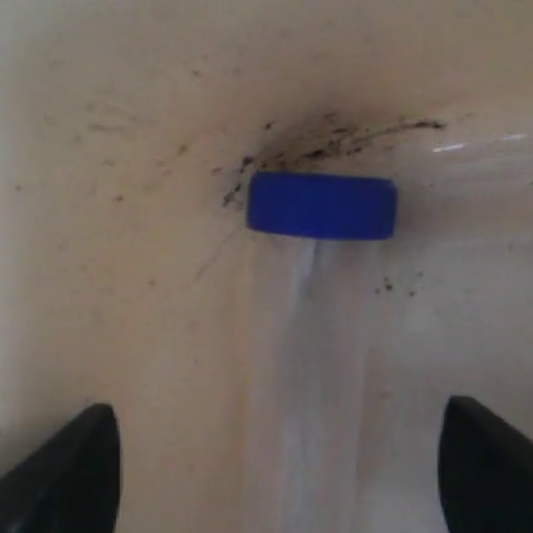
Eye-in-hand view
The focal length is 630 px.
Work out where to send the fingers, relative to themselves, to reach the blue cap. Give it in cm. Estimate: 1.1 cm to the right, 4.1 cm up and 2.3 cm forward.
